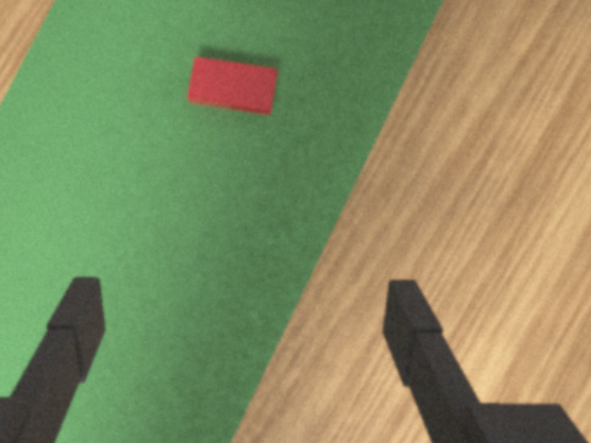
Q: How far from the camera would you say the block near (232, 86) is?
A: Roughly 35.6 cm from the viewpoint.
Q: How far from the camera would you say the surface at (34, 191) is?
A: Roughly 36.6 cm from the viewpoint.
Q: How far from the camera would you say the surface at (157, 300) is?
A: Roughly 37.1 cm from the viewpoint.
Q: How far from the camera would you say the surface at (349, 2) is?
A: Roughly 37.8 cm from the viewpoint.
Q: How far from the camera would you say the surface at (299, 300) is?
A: Roughly 37.6 cm from the viewpoint.
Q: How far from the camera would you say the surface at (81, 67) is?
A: Roughly 36.8 cm from the viewpoint.
